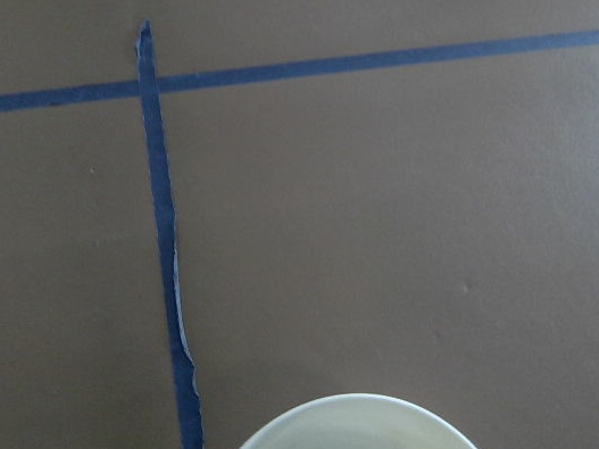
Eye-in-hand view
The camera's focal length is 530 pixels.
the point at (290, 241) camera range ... 10.6 in
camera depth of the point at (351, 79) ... 11.5 in
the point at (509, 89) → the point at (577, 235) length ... 3.6 in
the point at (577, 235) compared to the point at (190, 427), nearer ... The point at (190, 427)
